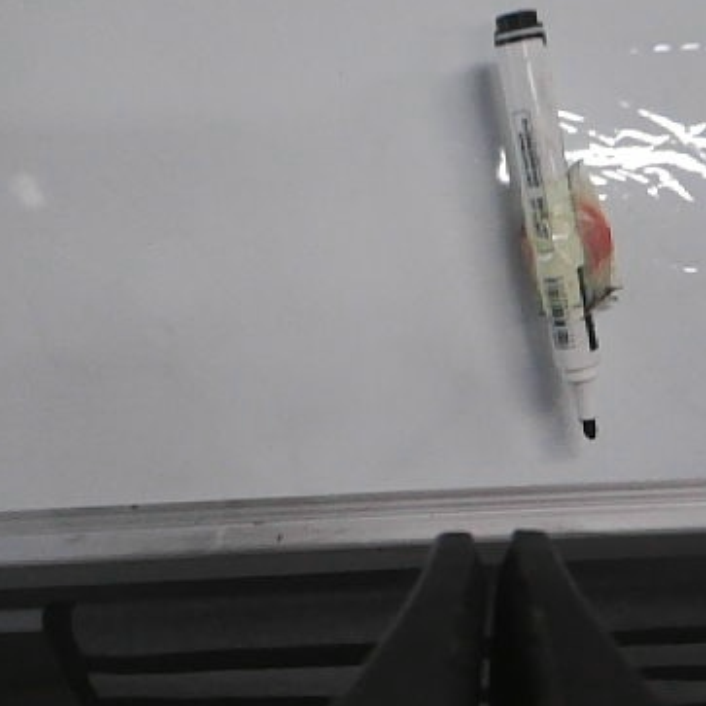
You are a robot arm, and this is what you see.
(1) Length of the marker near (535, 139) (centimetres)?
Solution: 13 centimetres
